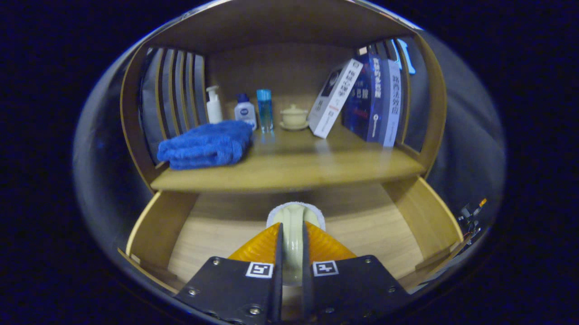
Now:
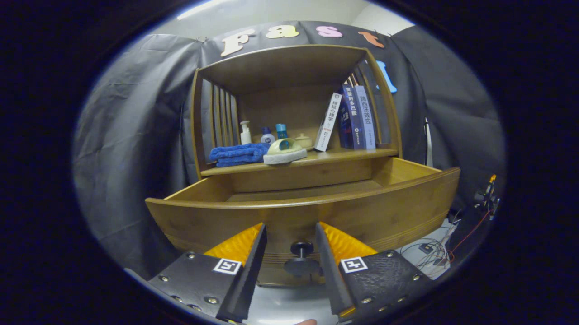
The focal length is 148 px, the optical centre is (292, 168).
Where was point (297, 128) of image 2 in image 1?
[285, 95]
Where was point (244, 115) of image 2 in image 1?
[213, 77]
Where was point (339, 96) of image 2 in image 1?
[359, 66]
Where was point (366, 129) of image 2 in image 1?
[389, 120]
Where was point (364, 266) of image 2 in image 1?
on the gripper
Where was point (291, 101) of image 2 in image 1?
[282, 59]
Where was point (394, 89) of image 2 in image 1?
[412, 70]
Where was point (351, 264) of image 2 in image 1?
on the gripper
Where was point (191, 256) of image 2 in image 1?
on the gripper
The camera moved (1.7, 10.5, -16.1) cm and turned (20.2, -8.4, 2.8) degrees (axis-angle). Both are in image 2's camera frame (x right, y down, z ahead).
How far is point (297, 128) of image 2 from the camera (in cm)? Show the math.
Match in image 1: (285, 95)
Lens distortion: too large to triangulate
Depth by eye ≈ 66.7 cm
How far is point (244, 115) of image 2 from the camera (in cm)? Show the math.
Match in image 1: (213, 77)
Lens distortion: too large to triangulate
Depth by eye ≈ 66.1 cm
